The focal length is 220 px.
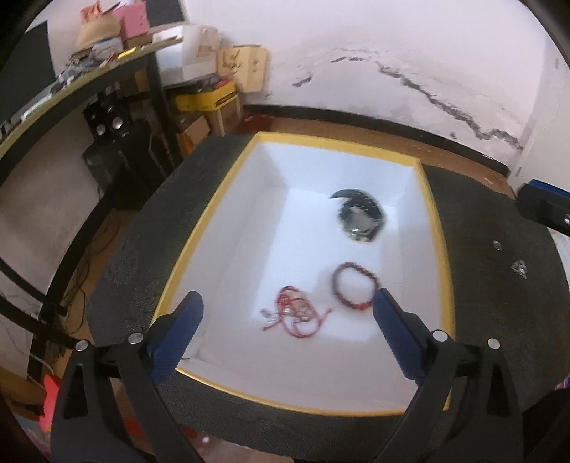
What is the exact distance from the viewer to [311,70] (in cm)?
119.6

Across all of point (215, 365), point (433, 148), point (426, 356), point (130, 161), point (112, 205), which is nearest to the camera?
point (426, 356)

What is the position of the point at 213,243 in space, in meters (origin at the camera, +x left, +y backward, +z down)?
(0.078, -0.231, 0.013)

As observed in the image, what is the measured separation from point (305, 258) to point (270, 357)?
138 millimetres

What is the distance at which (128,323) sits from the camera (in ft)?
0.758

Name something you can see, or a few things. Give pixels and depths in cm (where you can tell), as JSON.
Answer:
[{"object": "small ring", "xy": [495, 244]}, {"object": "silver earring", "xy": [518, 267]}, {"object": "dark red bead bracelet", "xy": [354, 287]}, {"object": "red string charm", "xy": [296, 315]}, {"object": "black watch", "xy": [359, 218], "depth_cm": 29.7}, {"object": "yellow-rimmed white box", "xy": [210, 211], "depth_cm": 21.5}]

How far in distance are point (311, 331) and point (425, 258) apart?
0.515 ft

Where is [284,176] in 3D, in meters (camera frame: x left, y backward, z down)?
(0.001, -0.357, -0.090)

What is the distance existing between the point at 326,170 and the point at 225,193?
0.166 meters

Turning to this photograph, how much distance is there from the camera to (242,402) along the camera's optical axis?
184mm

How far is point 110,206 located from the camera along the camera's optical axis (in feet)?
3.148

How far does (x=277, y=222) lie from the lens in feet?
1.088

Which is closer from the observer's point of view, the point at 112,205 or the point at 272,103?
the point at 112,205

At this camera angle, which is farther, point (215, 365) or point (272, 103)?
point (272, 103)

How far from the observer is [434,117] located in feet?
3.873

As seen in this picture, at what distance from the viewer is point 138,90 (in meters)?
0.814

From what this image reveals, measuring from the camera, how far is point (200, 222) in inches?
7.93

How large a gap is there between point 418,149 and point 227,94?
134.5 centimetres
